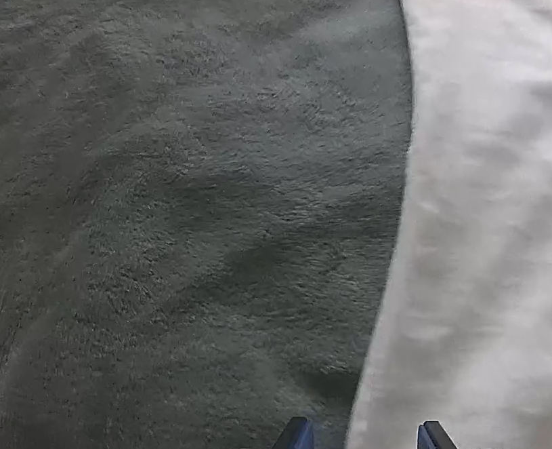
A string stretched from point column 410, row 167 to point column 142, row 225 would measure 0.129 m.
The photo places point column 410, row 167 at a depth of 0.233 m.
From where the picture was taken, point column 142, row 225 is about 0.238 m away.
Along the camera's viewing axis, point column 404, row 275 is 0.212 m out.
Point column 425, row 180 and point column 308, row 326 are 0.087 m apart.
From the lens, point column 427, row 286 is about 0.209 m away.
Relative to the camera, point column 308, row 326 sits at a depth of 0.209 m.
